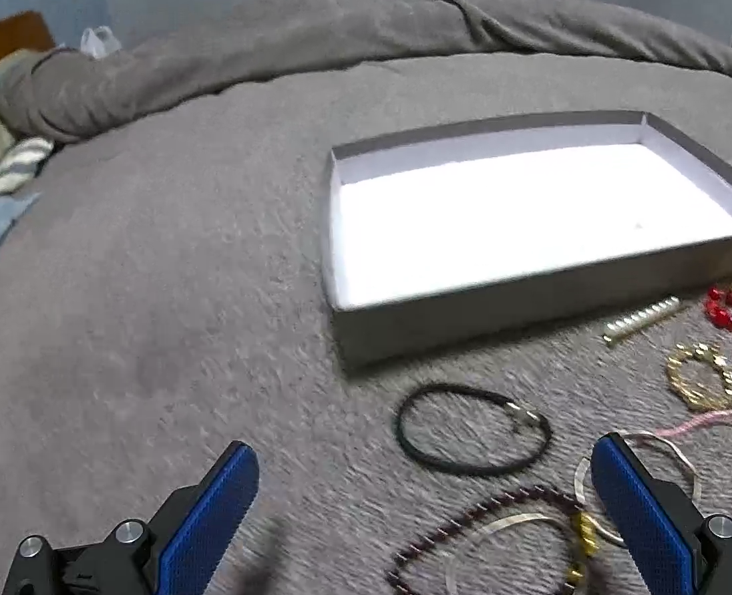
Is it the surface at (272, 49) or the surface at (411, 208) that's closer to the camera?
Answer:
The surface at (411, 208)
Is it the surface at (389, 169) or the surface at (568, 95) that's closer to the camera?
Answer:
The surface at (389, 169)
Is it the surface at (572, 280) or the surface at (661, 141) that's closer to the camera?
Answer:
The surface at (572, 280)
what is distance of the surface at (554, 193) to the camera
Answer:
Roughly 26.9 cm
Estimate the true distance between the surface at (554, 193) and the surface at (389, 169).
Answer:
Roughly 13.0 cm
